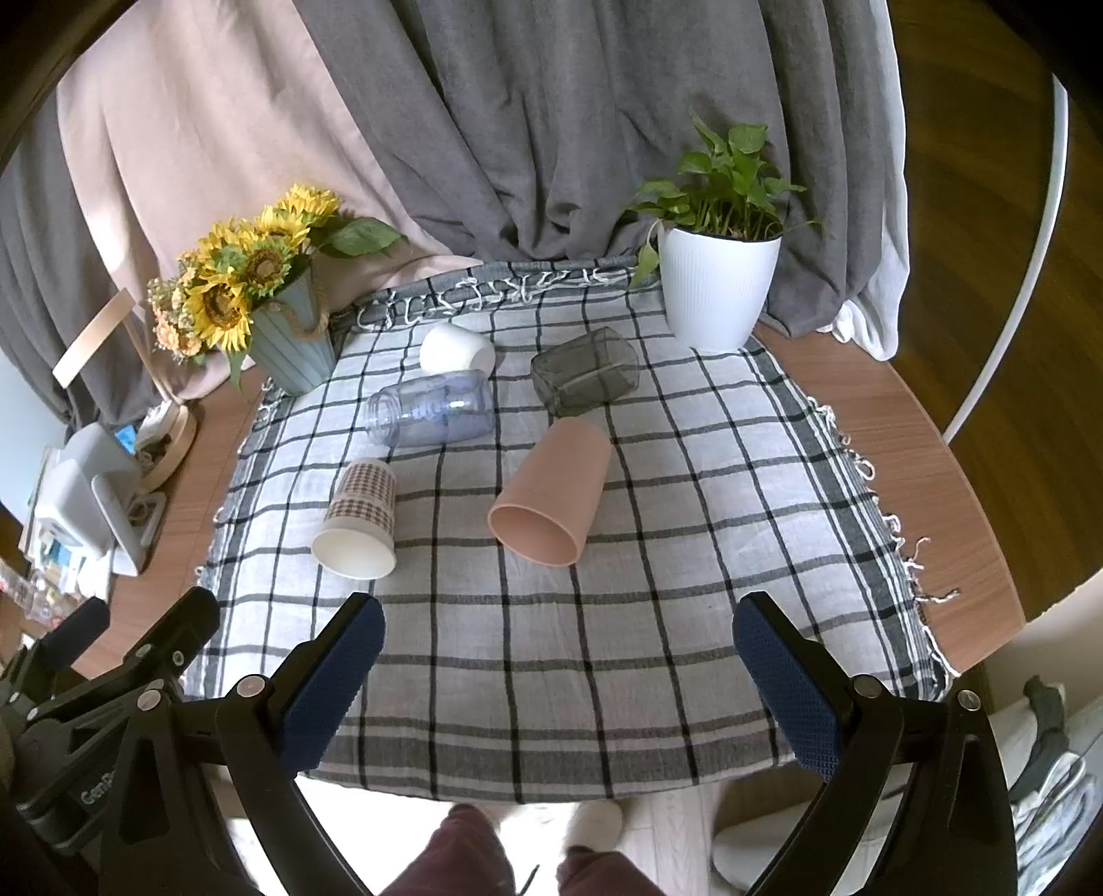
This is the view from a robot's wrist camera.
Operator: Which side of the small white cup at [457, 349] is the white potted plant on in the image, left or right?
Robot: Right.
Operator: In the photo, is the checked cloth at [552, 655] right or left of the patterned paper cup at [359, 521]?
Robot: Right.
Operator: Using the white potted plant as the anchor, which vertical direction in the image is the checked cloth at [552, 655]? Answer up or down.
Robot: Down.
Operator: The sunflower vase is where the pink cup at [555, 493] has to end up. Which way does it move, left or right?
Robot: Left.
